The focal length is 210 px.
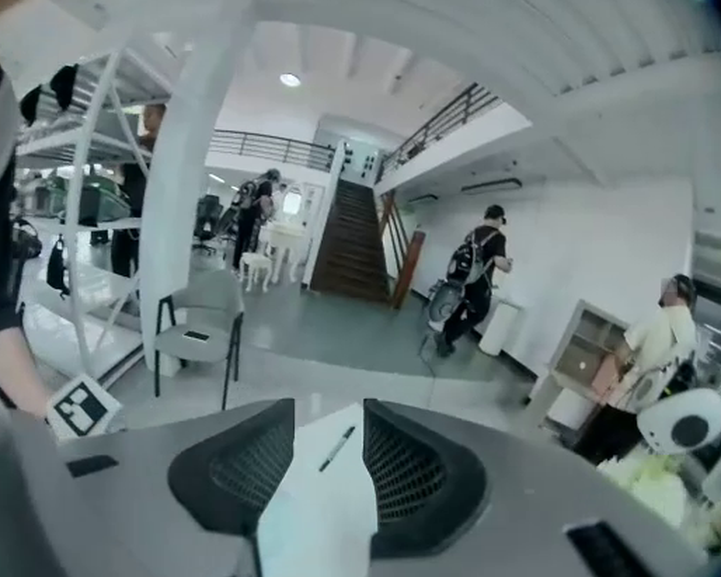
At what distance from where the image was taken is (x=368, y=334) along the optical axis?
2182 mm

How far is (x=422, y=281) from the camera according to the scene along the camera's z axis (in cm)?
452.7

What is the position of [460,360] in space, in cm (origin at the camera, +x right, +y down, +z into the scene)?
(112.8, 77.8, 222.0)

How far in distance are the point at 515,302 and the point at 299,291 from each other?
299.4cm

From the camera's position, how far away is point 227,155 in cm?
466.9

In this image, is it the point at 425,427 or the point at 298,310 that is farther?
the point at 298,310

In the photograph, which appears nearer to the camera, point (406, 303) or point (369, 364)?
point (369, 364)

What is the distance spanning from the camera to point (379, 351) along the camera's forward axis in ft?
6.300

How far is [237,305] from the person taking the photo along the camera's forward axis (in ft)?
3.681

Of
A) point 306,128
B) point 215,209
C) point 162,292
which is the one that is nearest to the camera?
point 162,292

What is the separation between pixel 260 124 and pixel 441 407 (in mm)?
7007

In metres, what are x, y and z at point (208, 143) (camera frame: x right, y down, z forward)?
(-0.862, -0.875, 0.921)

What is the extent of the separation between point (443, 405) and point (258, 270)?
2.555 meters

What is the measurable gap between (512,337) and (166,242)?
3.678 m

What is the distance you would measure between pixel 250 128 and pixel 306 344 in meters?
6.047

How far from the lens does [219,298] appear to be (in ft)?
3.815

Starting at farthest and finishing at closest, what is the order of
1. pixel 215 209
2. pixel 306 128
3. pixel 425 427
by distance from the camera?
pixel 306 128 → pixel 215 209 → pixel 425 427

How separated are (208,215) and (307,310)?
108.99 inches

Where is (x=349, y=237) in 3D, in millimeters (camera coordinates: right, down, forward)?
(-187, -957, 3960)

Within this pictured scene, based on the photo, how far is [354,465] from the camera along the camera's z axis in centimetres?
34.5

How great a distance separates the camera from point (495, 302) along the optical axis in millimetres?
2845

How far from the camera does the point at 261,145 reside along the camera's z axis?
4.780m

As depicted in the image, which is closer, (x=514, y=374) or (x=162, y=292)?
(x=162, y=292)
